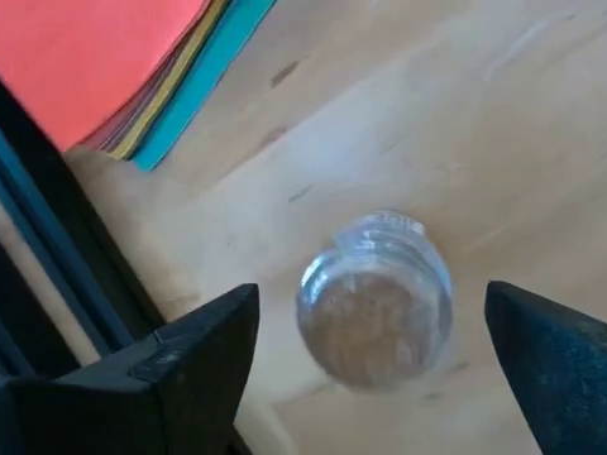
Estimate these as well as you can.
1. I need to know if pixel (305, 114) is closer than 0.07 metres to the camera. (Y/N)
N
2. Can you estimate how far pixel (410, 279) is from pixel (195, 239) in meters?
Roughly 0.106 metres in a straight line.
3. Tell me if pixel (574, 260) is nearer to the camera than 0.1 metres. (Y/N)
N
4. Estimate how far from the lens pixel (206, 128) is. Report lengths in meters.
0.161 metres from the camera.
5. Which of pixel (410, 279) or pixel (465, 286) is the shorter distance from the camera?
Pixel (410, 279), it seems.
6. How far from the camera would you say pixel (195, 239) is in meters?
0.172 metres, roughly.
7. depth from camera for pixel (391, 424)
Report lengths in meters.
The depth is 0.163 metres.
8. Based on this photo, what's the distance between pixel (305, 114) and pixel (206, 128) in meters?
Close to 0.040 metres.
